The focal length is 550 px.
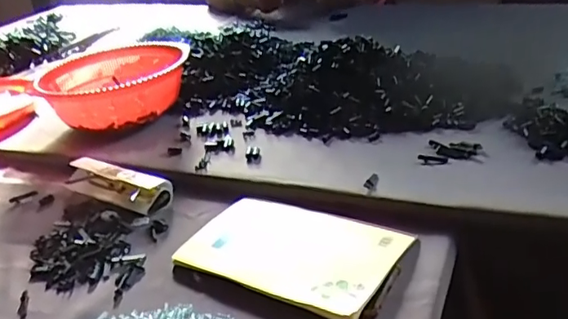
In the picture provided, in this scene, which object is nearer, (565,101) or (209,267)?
(209,267)

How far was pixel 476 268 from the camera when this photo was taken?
2.127 feet

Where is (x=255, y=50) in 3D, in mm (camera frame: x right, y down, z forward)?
(-54, -210, 1047)

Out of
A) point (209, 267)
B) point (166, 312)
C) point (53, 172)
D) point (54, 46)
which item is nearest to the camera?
point (166, 312)

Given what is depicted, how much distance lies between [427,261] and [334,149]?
0.24 m

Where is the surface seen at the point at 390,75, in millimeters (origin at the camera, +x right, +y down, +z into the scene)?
(162, -128, 831)

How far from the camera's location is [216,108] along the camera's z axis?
2.972 feet

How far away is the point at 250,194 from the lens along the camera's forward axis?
0.67 meters

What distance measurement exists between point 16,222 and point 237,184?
280 mm

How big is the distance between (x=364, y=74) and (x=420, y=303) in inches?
16.87

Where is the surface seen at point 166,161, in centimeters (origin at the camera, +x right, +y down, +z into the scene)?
(-16.2, 0.2, 76.3)

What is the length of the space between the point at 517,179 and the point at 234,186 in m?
0.33

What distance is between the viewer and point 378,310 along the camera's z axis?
18.74 inches

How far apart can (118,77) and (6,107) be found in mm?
239

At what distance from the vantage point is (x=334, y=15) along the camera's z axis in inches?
53.29

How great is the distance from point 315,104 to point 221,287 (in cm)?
35.8

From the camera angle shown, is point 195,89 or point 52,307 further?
point 195,89

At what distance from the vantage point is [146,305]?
1.725 ft

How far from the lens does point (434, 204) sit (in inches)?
23.18

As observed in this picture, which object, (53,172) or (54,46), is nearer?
(53,172)

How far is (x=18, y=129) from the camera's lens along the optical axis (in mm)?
921

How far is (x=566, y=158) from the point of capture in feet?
2.10

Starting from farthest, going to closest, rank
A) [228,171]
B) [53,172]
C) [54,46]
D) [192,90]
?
1. [54,46]
2. [192,90]
3. [53,172]
4. [228,171]
